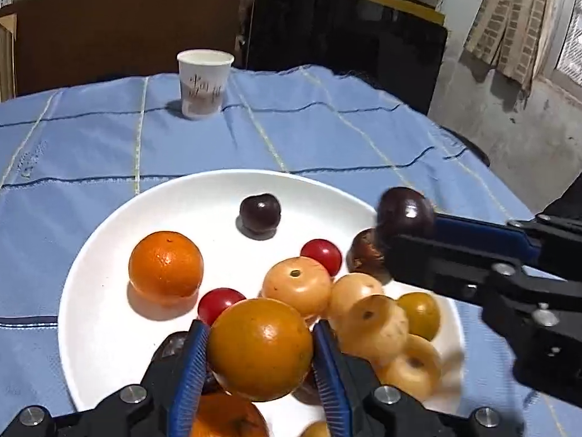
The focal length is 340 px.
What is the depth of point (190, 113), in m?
0.422
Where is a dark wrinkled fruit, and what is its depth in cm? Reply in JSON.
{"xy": [258, 211], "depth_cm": 26.0}
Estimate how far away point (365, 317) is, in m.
0.169
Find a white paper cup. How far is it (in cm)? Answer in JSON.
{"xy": [203, 67], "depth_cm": 37.3}
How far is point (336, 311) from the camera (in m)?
0.206
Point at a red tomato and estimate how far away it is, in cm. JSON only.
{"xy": [318, 249], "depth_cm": 23.5}
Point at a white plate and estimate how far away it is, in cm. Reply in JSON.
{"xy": [107, 342], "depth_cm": 18.1}
